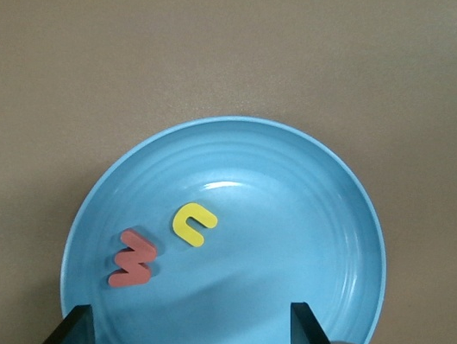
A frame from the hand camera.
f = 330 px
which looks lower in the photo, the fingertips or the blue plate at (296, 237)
the fingertips

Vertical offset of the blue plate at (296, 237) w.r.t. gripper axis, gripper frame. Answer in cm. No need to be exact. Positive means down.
-2

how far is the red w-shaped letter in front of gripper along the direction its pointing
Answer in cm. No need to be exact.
4

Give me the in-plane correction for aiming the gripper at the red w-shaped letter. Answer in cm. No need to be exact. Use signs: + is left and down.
3, -2

